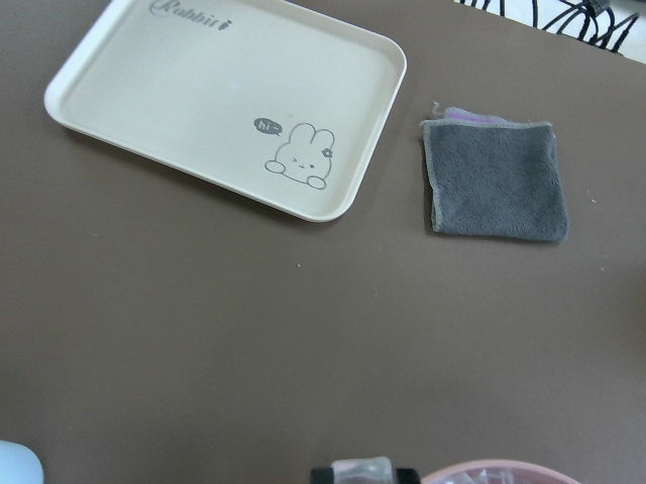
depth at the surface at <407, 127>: 46 cm
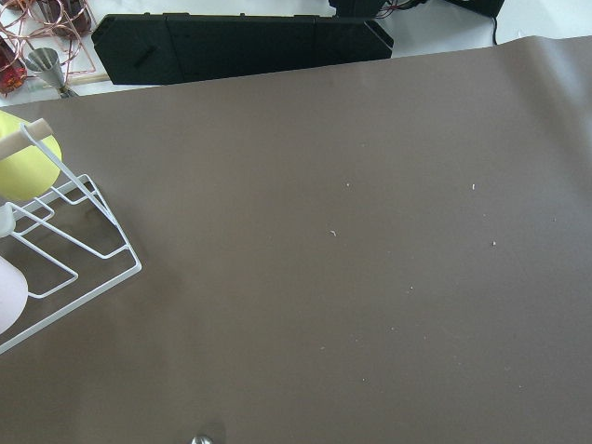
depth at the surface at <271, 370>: 42 cm
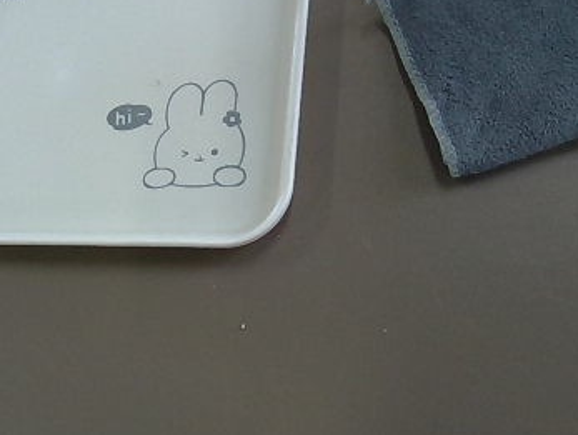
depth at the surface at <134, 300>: 41 cm
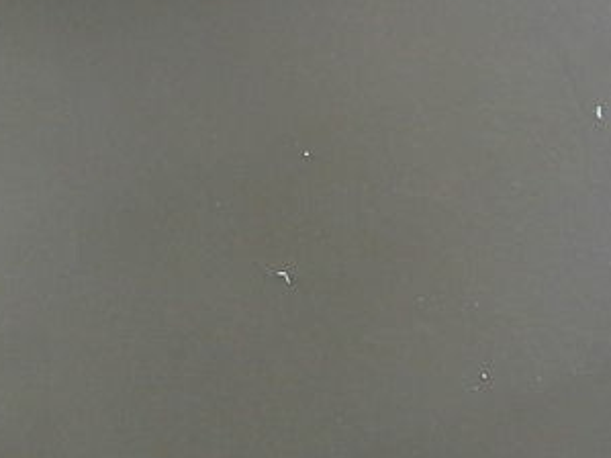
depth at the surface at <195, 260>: 45 cm
